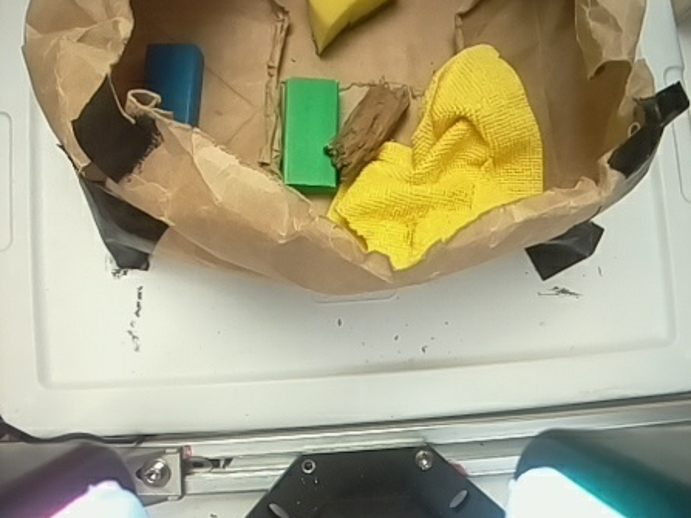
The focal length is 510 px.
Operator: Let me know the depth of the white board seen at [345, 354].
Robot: The camera is 11.0 inches from the white board seen at [345, 354].
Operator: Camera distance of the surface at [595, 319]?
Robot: 11.4 inches.
